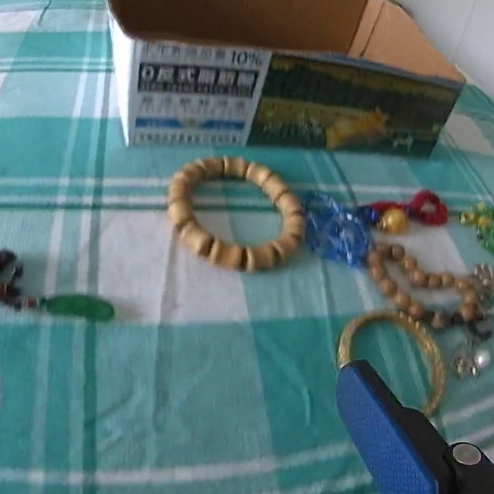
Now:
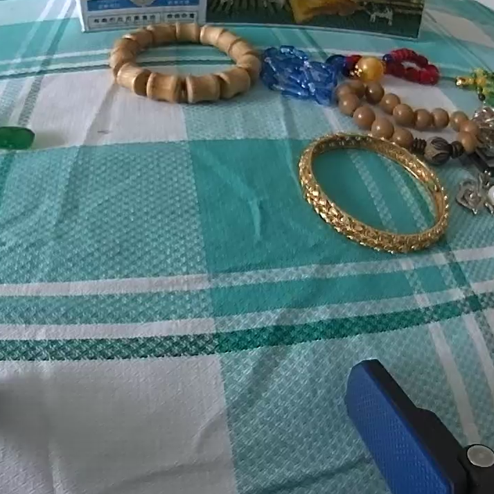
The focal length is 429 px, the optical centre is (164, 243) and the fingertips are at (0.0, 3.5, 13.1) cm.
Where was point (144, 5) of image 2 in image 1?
[191, 126]
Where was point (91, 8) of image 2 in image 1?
[139, 125]
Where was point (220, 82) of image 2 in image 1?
[275, 255]
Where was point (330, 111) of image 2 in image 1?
[360, 276]
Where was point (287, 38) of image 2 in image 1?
[319, 172]
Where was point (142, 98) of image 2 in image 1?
[203, 261]
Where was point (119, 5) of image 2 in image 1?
[167, 125]
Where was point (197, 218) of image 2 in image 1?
[264, 407]
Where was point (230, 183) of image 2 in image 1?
[286, 371]
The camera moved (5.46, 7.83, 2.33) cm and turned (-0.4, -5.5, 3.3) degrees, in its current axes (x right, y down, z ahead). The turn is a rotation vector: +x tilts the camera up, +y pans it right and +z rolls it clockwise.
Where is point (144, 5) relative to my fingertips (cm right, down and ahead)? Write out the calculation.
Match in image 1: (191, 126)
Lens distortion: too large to triangulate
Depth ≈ 25.7 cm
Right of the camera ≈ -1.4 cm
Down from the camera ≈ -16.0 cm
Offset = (right, down, depth) − fingertips = (-1.4, -16.0, 25.7) − (0.0, 3.5, 13.1) = (-1.4, -19.5, 12.6) cm
Would closing now pinch that exact spot? no
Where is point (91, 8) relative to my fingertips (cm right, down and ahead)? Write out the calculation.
Match in image 1: (139, 125)
Lens distortion: too large to triangulate
Depth ≈ 25.5 cm
Right of the camera ≈ -4.9 cm
Down from the camera ≈ -15.8 cm
Offset = (right, down, depth) − fingertips = (-4.9, -15.8, 25.5) − (0.0, 3.5, 13.1) = (-4.9, -19.3, 12.4) cm
Would closing now pinch that exact spot? no
